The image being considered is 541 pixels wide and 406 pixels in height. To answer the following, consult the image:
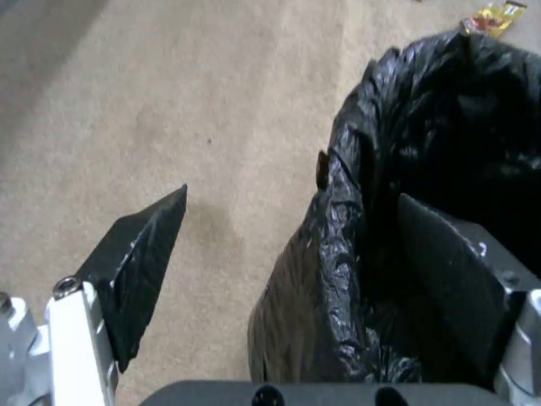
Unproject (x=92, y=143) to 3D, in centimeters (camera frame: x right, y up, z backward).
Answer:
(-28.2, 6.9, -42.9)

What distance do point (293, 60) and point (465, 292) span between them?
532mm

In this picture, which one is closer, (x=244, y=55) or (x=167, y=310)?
(x=167, y=310)

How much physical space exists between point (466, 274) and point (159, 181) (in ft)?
1.37

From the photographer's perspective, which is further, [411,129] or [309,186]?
[309,186]

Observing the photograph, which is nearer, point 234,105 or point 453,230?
point 453,230

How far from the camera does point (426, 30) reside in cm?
67.2

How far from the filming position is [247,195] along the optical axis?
17.43 inches

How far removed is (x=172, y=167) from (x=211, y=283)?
15.6 centimetres

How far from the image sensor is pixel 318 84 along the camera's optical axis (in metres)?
0.55

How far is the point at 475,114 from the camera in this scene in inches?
7.43

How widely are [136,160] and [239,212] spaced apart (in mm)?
174

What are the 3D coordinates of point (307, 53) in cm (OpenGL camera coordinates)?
(7.6, 23.1, -57.3)

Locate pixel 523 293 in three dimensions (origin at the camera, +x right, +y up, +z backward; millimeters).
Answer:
(63, -17, -68)

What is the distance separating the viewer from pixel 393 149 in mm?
194

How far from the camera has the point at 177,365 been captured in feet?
1.13

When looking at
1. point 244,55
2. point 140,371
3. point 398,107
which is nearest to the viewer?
point 398,107

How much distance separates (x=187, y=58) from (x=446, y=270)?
1.725 feet

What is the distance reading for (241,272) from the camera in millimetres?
396

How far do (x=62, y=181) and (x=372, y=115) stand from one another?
1.439 feet

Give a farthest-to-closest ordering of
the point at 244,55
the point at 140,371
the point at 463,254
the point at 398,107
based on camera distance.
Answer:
1. the point at 244,55
2. the point at 140,371
3. the point at 398,107
4. the point at 463,254

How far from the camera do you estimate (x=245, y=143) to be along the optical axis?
18.80 inches

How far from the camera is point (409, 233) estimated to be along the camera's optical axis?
0.11m
